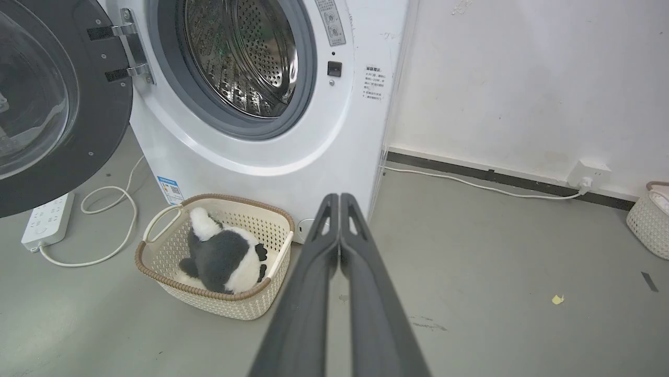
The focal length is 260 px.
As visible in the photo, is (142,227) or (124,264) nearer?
(124,264)

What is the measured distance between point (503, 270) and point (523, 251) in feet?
0.377

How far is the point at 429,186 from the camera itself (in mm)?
966

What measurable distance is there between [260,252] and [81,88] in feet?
1.502

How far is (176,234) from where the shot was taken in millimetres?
617

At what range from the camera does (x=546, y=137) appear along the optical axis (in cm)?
84.0

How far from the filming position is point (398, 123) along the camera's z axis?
0.959m

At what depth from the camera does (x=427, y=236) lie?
779 mm

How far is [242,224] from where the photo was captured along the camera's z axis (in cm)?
67.8

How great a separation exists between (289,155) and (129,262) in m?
0.532

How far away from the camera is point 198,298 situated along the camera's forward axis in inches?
19.20

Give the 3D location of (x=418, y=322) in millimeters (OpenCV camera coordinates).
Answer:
(198, 312, 580)

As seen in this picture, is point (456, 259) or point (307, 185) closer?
point (307, 185)

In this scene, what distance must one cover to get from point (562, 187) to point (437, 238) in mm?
558

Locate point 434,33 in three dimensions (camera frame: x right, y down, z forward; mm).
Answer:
(308, -459, 764)

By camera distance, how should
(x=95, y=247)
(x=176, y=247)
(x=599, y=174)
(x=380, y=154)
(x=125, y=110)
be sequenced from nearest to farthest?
(x=380, y=154)
(x=125, y=110)
(x=176, y=247)
(x=95, y=247)
(x=599, y=174)

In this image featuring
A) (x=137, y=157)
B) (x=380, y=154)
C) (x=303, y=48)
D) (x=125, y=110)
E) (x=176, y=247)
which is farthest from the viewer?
(x=137, y=157)

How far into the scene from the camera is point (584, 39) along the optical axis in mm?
662

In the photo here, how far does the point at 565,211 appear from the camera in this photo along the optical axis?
875 millimetres

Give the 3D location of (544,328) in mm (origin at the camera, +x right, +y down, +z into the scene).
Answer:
(495, 331, 574)

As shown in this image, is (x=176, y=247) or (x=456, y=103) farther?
(x=456, y=103)

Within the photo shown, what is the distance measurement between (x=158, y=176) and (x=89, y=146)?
22.6 cm

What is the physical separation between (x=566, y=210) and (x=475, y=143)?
39.5 cm
